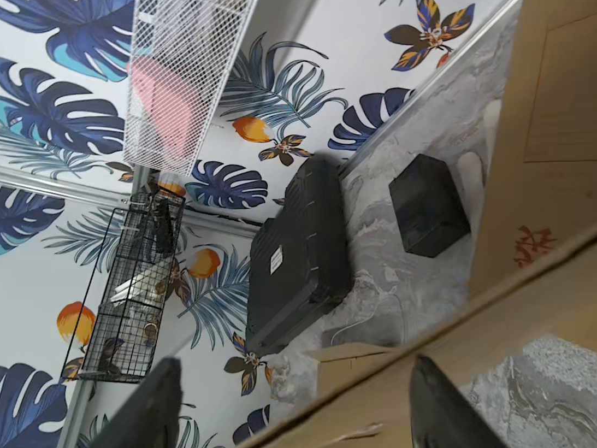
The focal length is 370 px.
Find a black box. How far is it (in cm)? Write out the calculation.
Position in the image: (424, 194)
Edge pixels: (396, 216), (458, 194)
Apparent size = √((458 - 396)² + (216 - 194)²) = 66 px
Actual size ≈ 8.0 cm
Depth = focal length · actual size / apparent size = 370 · 8.0 / 66 = 44.8 cm
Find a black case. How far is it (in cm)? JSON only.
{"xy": [300, 282], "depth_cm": 65.1}
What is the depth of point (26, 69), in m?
0.607
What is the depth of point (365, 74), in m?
0.611
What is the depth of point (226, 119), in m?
0.715
